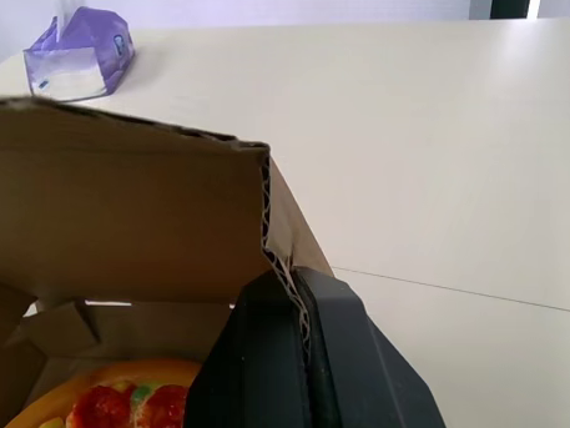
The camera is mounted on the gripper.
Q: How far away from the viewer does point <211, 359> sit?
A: 2.6 in
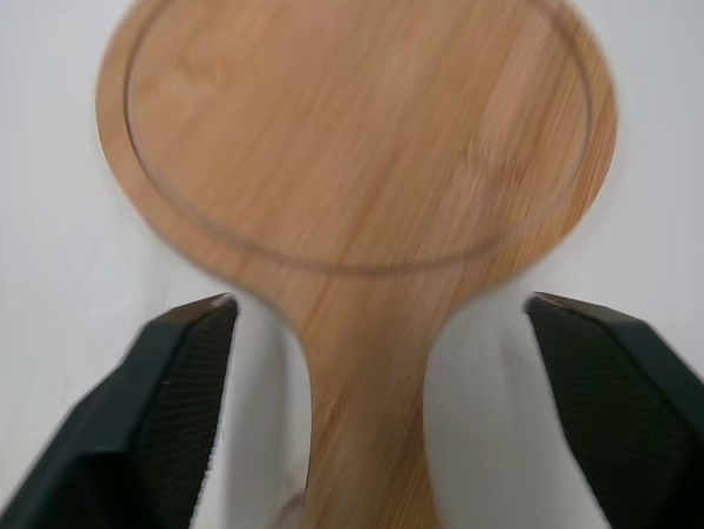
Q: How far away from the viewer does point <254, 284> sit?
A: 5.0 in
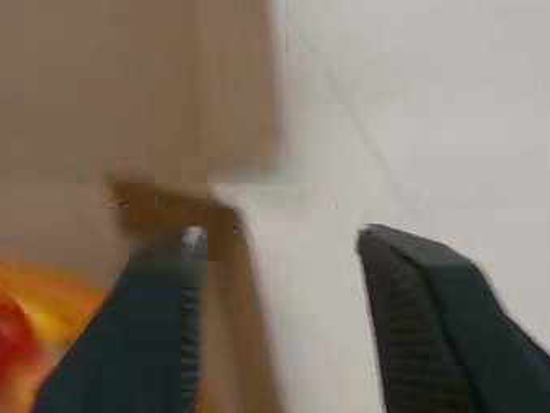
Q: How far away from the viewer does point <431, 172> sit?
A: 13.3 in
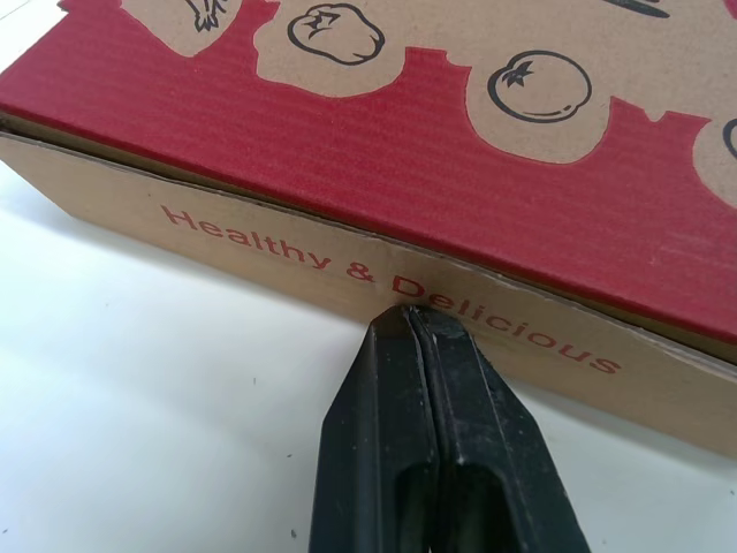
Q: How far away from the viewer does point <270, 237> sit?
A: 3.6 in
